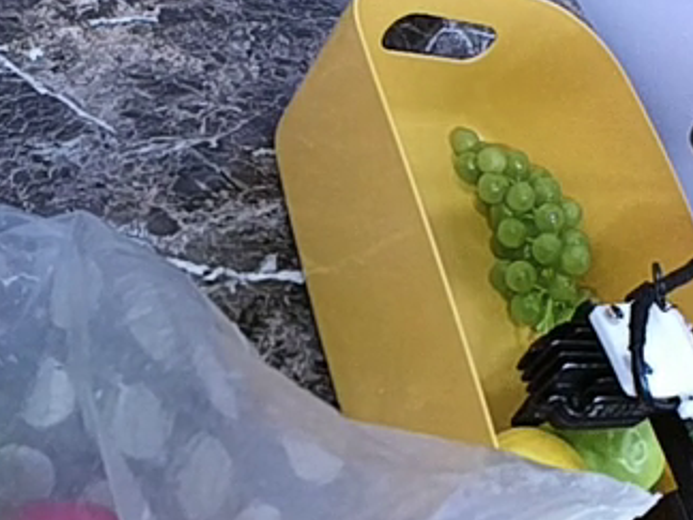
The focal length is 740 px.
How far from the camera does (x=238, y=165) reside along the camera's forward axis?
0.391 metres

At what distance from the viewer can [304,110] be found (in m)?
0.353

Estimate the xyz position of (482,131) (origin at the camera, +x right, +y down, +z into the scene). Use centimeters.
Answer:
(9.3, -8.7, 49.0)

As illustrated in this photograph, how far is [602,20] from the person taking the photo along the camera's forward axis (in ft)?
2.482

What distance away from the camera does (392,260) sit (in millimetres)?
296

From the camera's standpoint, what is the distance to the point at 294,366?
0.360 metres

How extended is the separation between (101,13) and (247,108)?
10.0 cm

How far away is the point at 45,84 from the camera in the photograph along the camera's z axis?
35.0 centimetres

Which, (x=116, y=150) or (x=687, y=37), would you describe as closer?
(x=116, y=150)

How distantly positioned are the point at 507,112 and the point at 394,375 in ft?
0.785

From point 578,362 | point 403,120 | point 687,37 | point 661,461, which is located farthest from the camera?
point 687,37

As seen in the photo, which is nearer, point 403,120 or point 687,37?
point 403,120

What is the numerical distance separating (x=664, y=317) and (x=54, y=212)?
0.270 meters

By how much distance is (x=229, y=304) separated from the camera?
354 millimetres

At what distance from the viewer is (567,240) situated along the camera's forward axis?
0.432 meters

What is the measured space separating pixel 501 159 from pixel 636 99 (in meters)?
0.093

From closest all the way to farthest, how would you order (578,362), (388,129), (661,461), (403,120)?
(578,362)
(388,129)
(661,461)
(403,120)

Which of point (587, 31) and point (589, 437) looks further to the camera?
point (587, 31)

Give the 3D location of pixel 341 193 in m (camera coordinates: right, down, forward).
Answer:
(-0.002, -0.030, 0.329)

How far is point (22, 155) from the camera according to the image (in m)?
0.328

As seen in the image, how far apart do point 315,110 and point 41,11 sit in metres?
0.167

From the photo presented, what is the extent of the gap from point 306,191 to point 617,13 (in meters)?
0.549

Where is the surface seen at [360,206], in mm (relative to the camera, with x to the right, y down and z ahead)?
(6, -23, 314)
